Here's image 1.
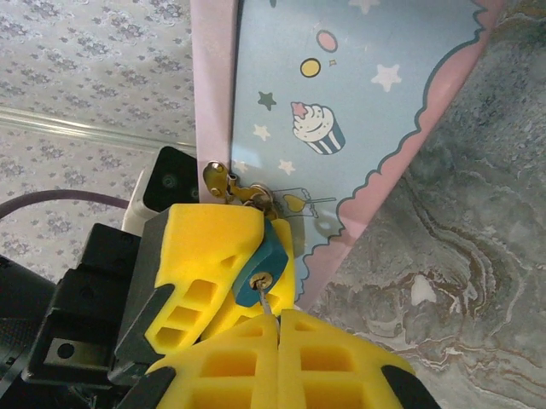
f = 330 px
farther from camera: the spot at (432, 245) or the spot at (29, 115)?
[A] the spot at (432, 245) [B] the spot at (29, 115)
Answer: B
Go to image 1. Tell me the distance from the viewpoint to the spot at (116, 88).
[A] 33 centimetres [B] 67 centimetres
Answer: B
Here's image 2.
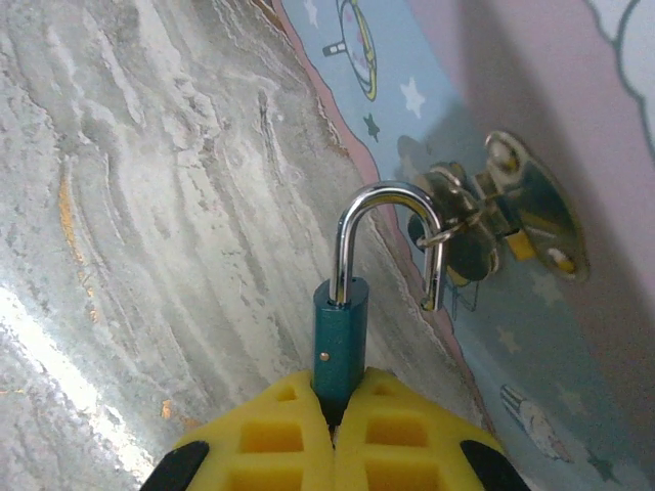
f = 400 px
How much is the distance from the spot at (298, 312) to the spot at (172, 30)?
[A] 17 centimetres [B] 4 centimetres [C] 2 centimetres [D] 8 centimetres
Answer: D
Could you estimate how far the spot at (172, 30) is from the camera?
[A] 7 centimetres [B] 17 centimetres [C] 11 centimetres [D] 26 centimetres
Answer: C
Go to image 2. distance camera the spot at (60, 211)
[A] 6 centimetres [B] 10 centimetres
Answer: B
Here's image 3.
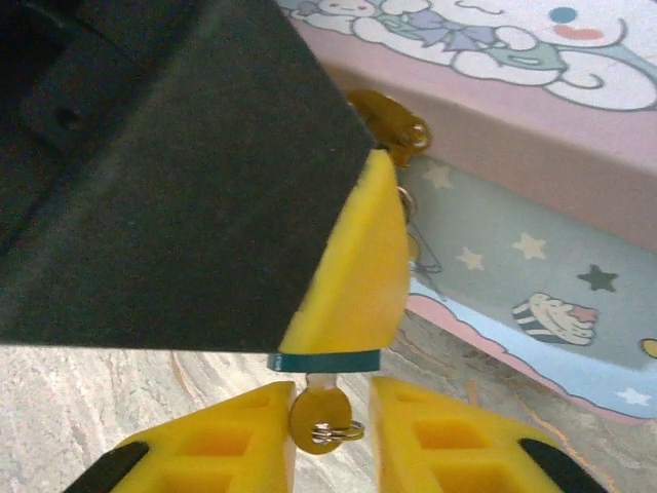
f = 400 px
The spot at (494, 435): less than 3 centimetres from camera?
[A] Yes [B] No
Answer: B
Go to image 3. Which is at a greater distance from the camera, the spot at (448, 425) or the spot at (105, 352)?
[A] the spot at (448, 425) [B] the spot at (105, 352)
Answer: B
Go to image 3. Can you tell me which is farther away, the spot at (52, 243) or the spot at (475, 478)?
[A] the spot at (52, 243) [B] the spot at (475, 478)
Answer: B
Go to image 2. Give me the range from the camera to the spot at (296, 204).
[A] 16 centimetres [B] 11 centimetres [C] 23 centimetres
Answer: B
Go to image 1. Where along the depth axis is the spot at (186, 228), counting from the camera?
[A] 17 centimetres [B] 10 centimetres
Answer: B
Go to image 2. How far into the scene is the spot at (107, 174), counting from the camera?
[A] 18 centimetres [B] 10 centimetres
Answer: B
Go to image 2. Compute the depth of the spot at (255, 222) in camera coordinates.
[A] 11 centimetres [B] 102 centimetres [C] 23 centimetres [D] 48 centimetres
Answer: A
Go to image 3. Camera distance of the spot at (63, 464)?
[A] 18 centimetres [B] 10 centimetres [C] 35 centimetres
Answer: A
